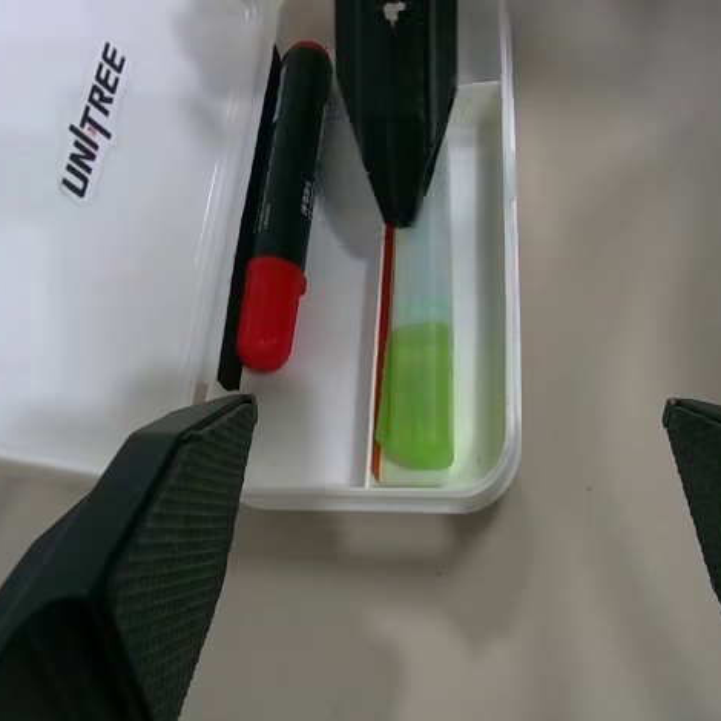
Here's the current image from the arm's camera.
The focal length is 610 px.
viewer distance to the red marker near (283,201) = 165 millimeters
true width of the red marker near (283,201) = 14 millimeters
the green marker near (421,373) depth from viewpoint = 150 millimeters
